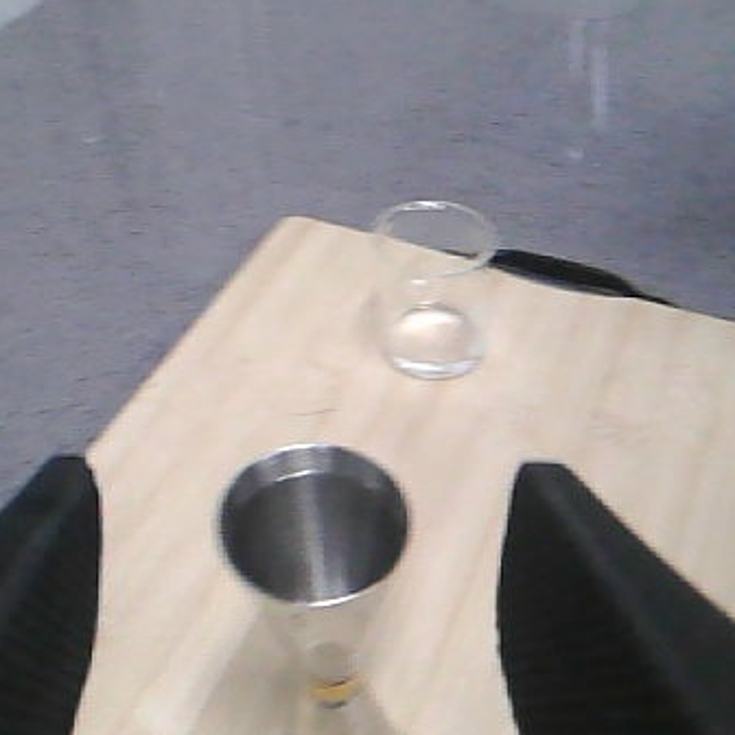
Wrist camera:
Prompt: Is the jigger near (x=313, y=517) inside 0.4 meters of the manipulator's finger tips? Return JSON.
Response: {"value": true}

